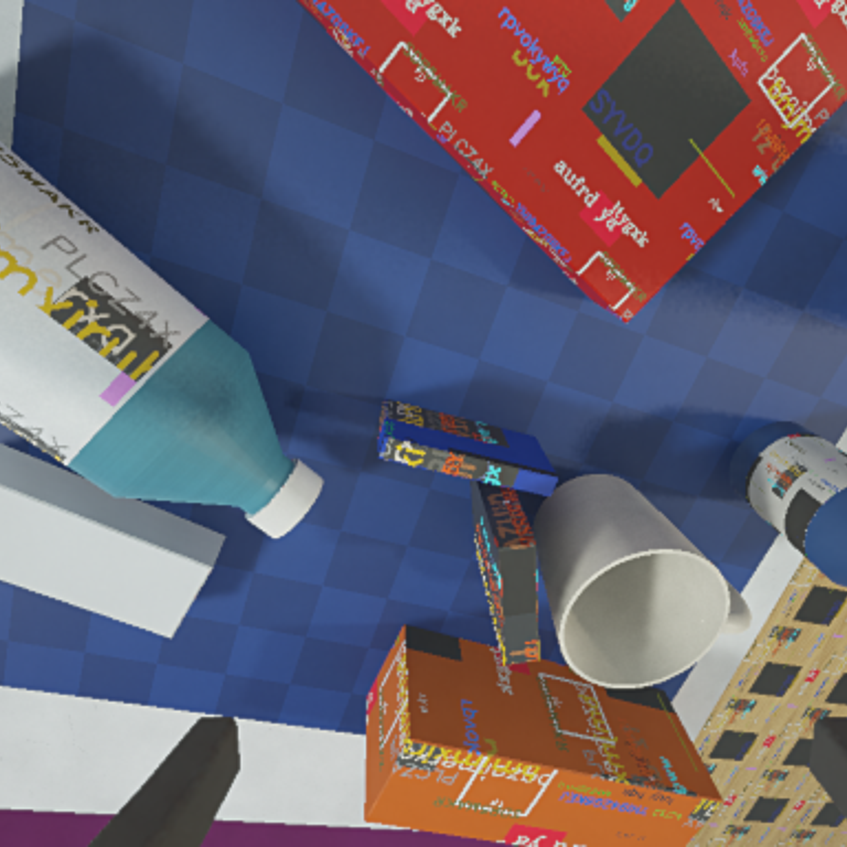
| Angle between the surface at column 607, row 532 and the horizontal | 85° |
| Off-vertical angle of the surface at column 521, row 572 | 90° |
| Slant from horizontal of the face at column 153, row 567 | 0° |
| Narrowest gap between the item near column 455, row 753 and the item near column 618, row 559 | 53 millimetres |
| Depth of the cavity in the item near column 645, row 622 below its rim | 69 millimetres |
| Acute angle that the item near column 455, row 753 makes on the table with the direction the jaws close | 25° |
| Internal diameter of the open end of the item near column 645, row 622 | 69 millimetres |
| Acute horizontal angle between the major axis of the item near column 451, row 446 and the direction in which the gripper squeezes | 18° |
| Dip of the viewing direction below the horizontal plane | 66° |
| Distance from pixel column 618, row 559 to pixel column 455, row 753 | 116 millimetres |
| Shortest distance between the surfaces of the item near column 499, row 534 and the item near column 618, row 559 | 10 millimetres |
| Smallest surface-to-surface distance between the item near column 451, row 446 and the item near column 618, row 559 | 22 millimetres |
